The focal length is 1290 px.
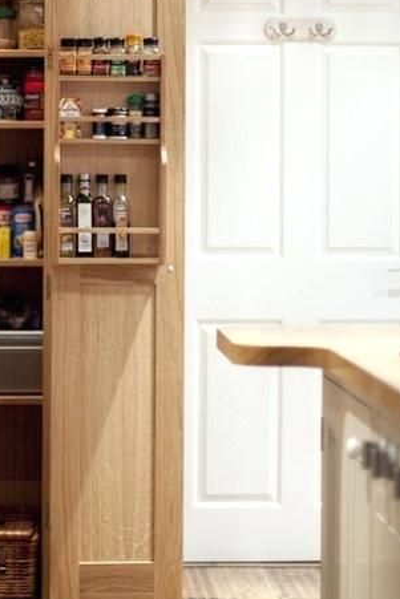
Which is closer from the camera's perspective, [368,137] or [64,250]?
[64,250]

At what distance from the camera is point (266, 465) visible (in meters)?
4.38

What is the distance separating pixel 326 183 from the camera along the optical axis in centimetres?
434

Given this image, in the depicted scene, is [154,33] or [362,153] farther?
[362,153]

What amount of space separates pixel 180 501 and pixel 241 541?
2.06 ft

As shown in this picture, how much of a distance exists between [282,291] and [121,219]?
2.83 ft

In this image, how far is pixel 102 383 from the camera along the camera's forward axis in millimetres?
3782

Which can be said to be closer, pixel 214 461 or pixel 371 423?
pixel 371 423

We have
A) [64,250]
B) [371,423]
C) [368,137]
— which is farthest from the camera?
[368,137]

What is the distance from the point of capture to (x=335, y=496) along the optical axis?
2.52 meters

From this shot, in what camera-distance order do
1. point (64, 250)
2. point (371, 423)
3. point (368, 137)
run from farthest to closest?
point (368, 137), point (64, 250), point (371, 423)

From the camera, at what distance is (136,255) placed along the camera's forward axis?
12.3 ft

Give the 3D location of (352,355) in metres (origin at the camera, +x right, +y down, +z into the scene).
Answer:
(0.26, 0.09, 2.24)

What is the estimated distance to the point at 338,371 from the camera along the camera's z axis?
2271 millimetres

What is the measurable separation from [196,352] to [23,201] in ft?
2.52

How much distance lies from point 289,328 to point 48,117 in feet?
4.37

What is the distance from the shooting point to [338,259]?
4362mm

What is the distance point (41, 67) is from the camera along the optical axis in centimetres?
413

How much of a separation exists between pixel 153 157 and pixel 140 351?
564 mm

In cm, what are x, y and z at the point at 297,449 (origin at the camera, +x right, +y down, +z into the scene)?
(32, 49, 438)

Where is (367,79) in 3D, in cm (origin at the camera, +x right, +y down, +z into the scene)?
(56, -74, 433)

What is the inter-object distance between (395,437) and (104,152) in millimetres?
1903

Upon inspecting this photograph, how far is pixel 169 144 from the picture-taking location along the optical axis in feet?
12.1
